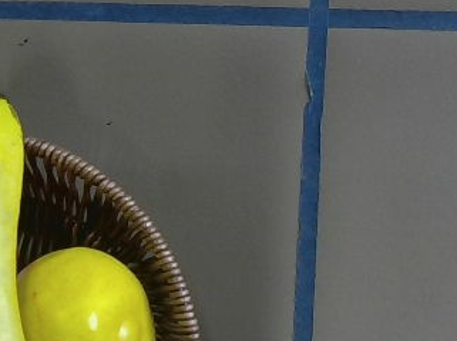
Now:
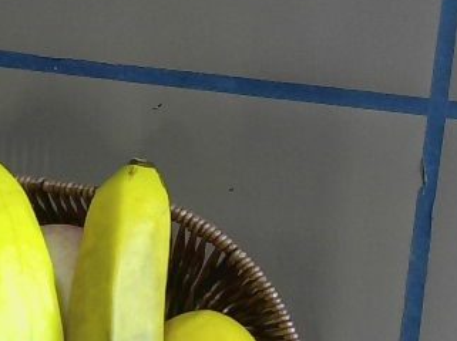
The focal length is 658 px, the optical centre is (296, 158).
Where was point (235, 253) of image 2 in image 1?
[103, 183]
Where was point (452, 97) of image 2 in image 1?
[332, 5]
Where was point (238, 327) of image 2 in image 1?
[110, 261]
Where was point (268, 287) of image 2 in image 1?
[141, 216]
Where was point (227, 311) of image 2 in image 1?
[111, 250]
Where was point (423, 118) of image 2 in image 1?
[304, 30]
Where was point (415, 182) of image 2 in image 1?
[300, 98]
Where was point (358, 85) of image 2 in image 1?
[232, 1]
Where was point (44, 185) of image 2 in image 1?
out of view
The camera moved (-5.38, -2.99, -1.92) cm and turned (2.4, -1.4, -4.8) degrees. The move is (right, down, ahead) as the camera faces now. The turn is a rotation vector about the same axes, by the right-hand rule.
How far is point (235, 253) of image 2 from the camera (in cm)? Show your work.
Match in image 1: (103, 183)
Lens distortion: small
Without the rotation = (103, 183) rotated by (-2.4, 1.4, 4.8) degrees = (117, 195)
Disparity in x = 117 - 235 = -118 px
Pixels from centre = 117 - 296 = -179 px
Depth = (focal length · move right - pixels from centre · move ahead) / disparity = (658 · (-5.38) - (-179) · (-1.92)) / (-118) = (-3540.04 - 343.68) / (-118) = -3883.72 / (-118) = 32.9 cm
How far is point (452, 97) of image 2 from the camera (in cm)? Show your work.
Match in image 1: (332, 5)
Lens distortion: small
Without the rotation = (332, 5) rotated by (-2.4, 1.4, 4.8) degrees = (359, 38)
Disparity in x = 359 - 452 = -93 px
Pixels from centre = 359 - 296 = 63 px
Depth = (focal length · move right - pixels from centre · move ahead) / disparity = (658 · (-5.38) - 63 · (-1.92)) / (-93) = (-3540.04 - (-120.96)) / (-93) = -3419.08 / (-93) = 36.8 cm
